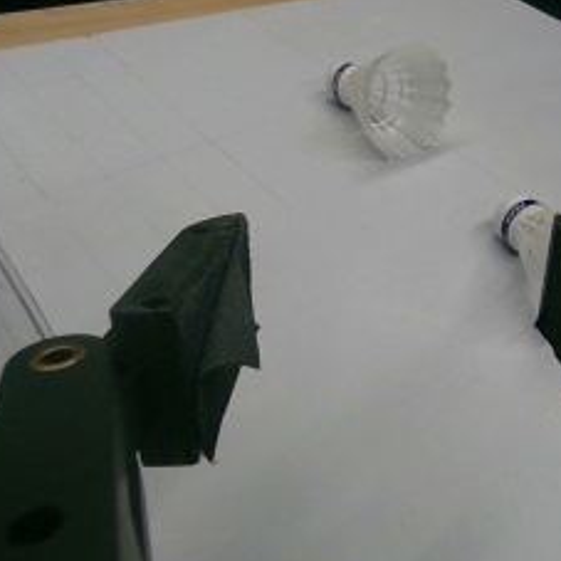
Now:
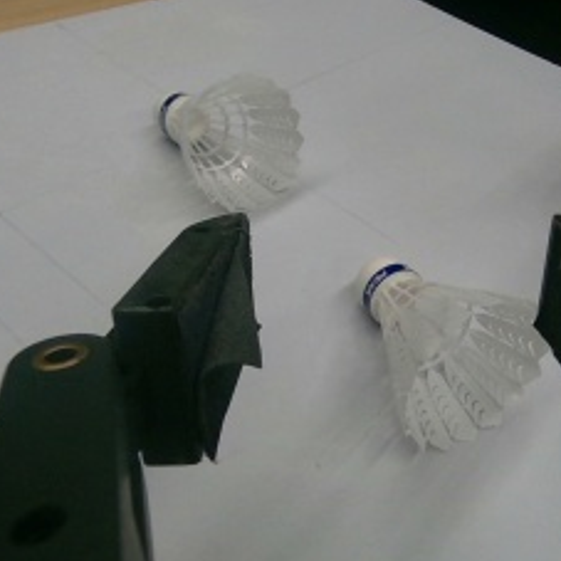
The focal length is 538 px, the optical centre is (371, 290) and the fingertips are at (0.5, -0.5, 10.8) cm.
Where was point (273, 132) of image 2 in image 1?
[424, 98]
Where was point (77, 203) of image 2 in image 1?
[268, 141]
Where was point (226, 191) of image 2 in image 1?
[384, 143]
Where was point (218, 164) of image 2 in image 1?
[376, 122]
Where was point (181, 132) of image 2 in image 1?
[351, 93]
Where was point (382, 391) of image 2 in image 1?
[515, 298]
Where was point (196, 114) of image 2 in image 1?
[364, 80]
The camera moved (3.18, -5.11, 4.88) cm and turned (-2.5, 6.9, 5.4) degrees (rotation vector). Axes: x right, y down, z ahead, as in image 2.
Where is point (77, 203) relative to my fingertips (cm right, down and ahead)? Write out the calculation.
In image 1: (268, 141)
Lens distortion: small
Corrected for the turn = (268, 141) rotated by (2.5, -6.9, -5.4) degrees = (182, 124)
Shift in x = 182 - 77 = 105 px
Pixels from centre = 182 - 371 = -189 px
Depth = (focal length * move right - pixels from centre * move ahead) / shift = (538 * 3.18 - (-189) * 4.88) / 105 = (1710.84 - (-922.32)) / 105 = 2633.16 / 105 = 25.1 cm
Right of the camera = (x - centre x) * depth / focal length = (77 - 371) * 25.1 / 538 = -13.7 cm
Down from the camera = (y - centre y) * depth / focal length = (203 - 290) * 25.1 / 538 = -4.1 cm
Offset = (right, down, depth) - fingertips = (-13.7, -4.1, 25.1) - (0.5, -0.5, 10.8) = (-14.2, -3.6, 14.3) cm
Between the fingers? no
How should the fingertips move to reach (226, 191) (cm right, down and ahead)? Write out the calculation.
In image 1: (384, 143)
Lens distortion: small
Corrected for the turn = (384, 143) rotated by (2.5, -6.9, -5.4) degrees = (304, 119)
Shift in x = 304 - 226 = 78 px
Pixels from centre = 304 - 371 = -67 px
Depth = (focal length * move right - pixels from centre * move ahead) / shift = (538 * 3.18 - (-67) * 4.88) / 78 = (1710.84 - (-326.96)) / 78 = 2037.8 / 78 = 26.1 cm
Right of the camera = (x - centre x) * depth / focal length = (226 - 371) * 26.1 / 538 = -7.0 cm
Down from the camera = (y - centre y) * depth / focal length = (191 - 290) * 26.1 / 538 = -4.8 cm
Offset = (right, down, depth) - fingertips = (-7.0, -4.8, 26.1) - (0.5, -0.5, 10.8) = (-7.5, -4.3, 15.3) cm
Between the fingers? no
